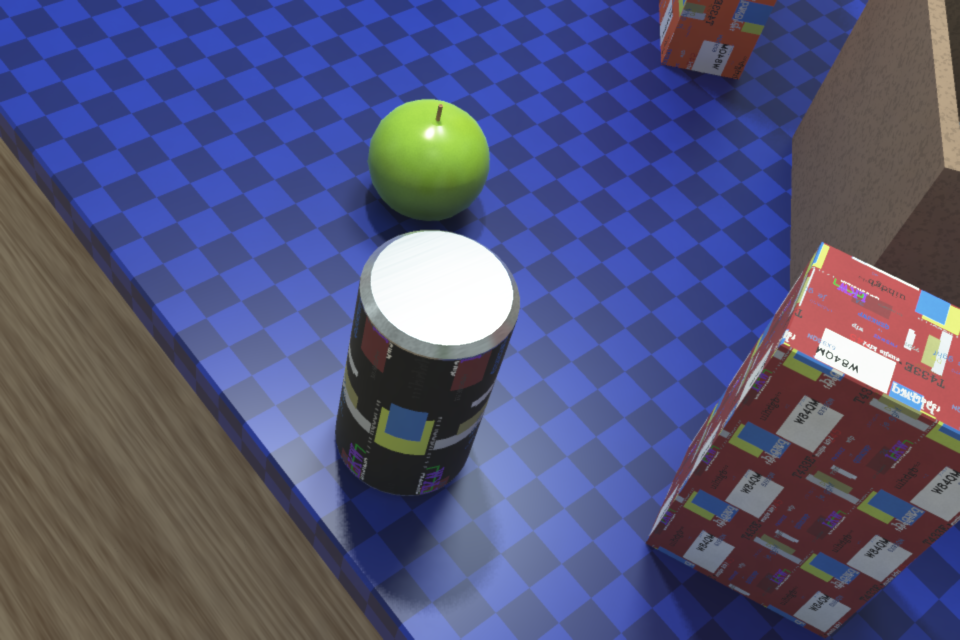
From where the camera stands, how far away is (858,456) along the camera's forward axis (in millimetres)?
445

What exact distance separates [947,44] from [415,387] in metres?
0.31

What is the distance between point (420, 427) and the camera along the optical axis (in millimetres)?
492

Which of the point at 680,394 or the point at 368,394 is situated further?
the point at 680,394

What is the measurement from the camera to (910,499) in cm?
44.9

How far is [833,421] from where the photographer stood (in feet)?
1.44

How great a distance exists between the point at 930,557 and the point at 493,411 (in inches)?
9.09

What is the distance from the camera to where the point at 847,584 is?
50.5 cm

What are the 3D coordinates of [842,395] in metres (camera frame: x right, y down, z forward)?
(0.134, 0.028, 0.427)

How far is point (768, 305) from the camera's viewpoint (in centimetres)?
66.1

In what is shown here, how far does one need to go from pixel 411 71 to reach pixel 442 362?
0.32 meters

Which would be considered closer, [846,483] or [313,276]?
[846,483]

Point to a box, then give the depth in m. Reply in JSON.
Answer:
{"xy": [826, 448], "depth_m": 0.450}

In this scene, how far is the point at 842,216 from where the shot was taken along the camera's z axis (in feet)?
2.01

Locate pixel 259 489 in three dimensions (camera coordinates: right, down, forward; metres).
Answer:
(-0.242, 0.186, 1.270)

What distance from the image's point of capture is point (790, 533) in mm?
498

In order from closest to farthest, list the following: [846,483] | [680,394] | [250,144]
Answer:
1. [846,483]
2. [680,394]
3. [250,144]

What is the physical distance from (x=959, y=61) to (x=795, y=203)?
0.12 m
